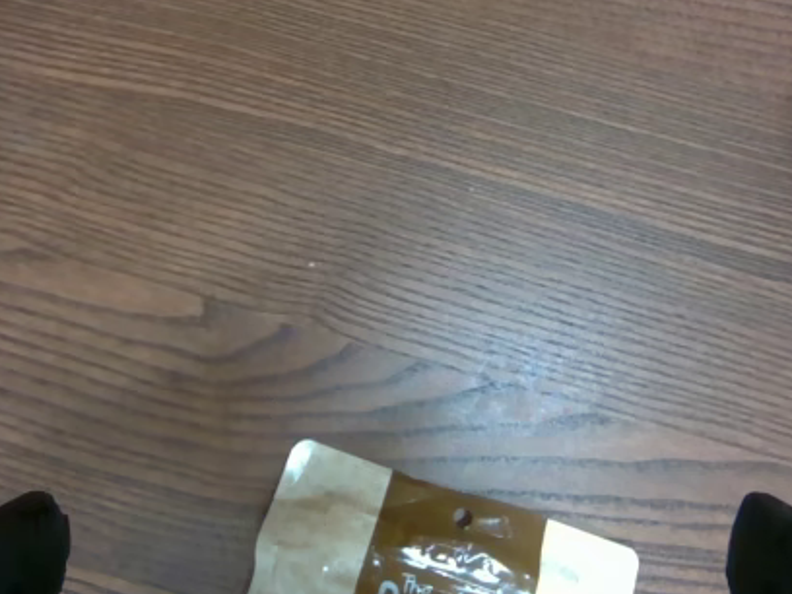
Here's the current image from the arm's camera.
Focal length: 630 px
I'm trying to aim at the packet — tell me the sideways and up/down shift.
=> 1.0 cm to the right; 13.0 cm down
